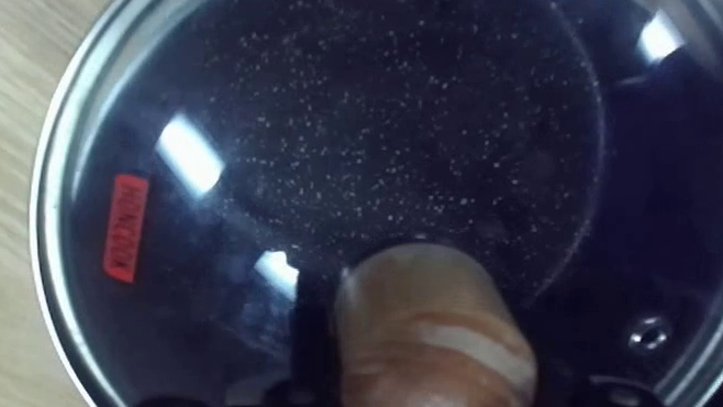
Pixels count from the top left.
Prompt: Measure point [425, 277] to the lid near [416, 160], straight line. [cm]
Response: Estimated: 4 cm.

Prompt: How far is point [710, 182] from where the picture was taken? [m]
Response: Close to 0.19 m.

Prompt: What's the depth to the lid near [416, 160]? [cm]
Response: It's roughly 18 cm from the lens.

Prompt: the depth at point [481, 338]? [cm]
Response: Close to 14 cm.

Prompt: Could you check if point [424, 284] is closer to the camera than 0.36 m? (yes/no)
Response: Yes

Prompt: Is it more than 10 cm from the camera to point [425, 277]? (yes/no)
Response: Yes

